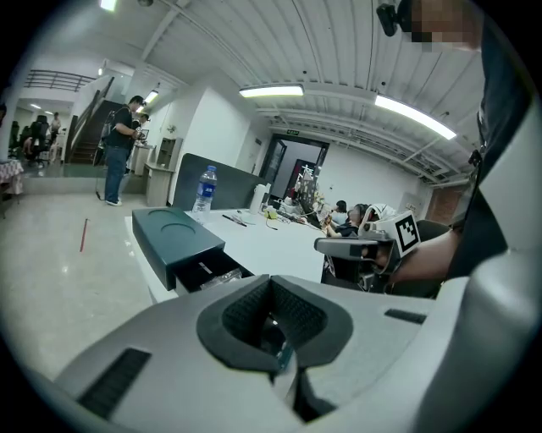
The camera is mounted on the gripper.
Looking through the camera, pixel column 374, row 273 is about eighteen centimetres away.
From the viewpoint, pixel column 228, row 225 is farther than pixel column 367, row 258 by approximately thirty-eight centimetres.
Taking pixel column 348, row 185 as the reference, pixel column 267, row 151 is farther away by eighty-eight centimetres.
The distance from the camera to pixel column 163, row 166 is two hundred three centimetres.
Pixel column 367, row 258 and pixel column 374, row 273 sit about four centimetres from each other.
